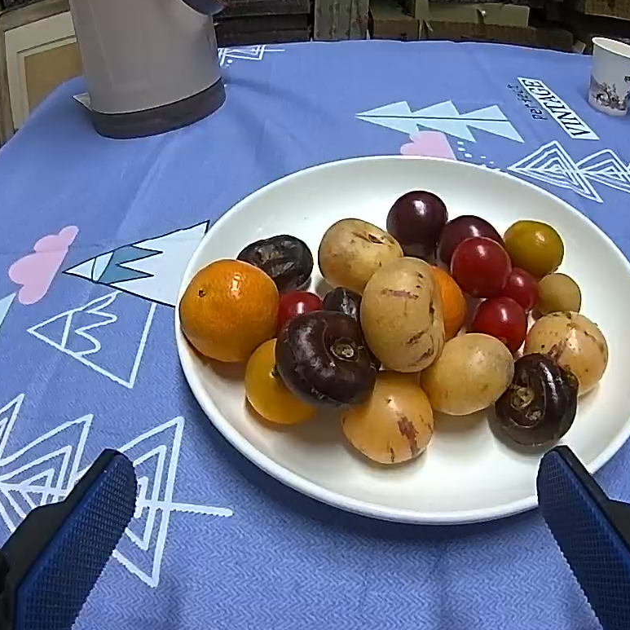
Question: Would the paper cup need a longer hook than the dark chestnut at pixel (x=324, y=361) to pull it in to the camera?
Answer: yes

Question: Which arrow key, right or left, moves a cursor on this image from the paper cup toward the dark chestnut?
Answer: left

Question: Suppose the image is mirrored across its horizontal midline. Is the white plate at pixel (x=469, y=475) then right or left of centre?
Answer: right

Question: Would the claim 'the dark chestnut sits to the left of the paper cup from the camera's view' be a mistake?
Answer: no

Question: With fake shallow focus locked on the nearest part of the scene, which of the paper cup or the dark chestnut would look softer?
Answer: the paper cup

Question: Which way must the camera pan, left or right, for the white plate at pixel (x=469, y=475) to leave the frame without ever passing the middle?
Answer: left

